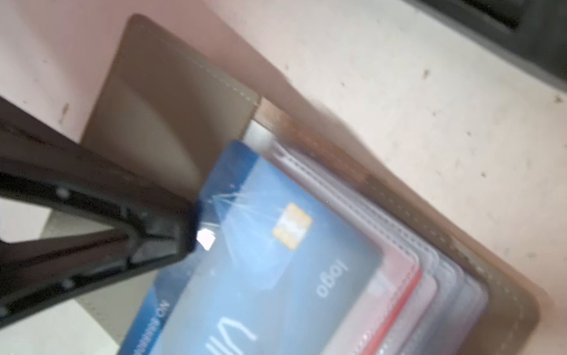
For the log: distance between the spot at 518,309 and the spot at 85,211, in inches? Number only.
4.5
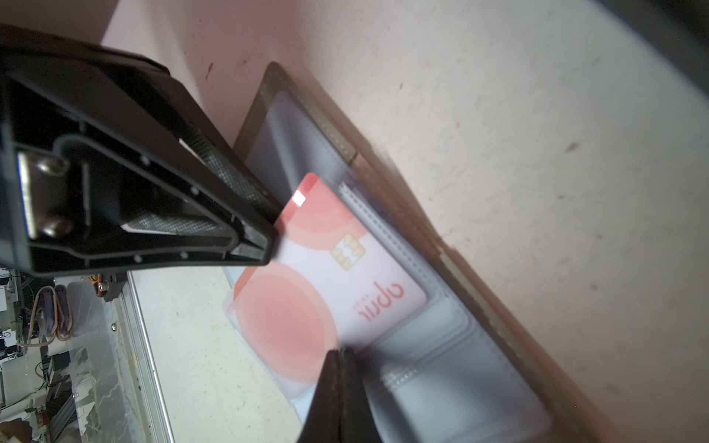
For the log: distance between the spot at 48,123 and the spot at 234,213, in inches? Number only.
2.1
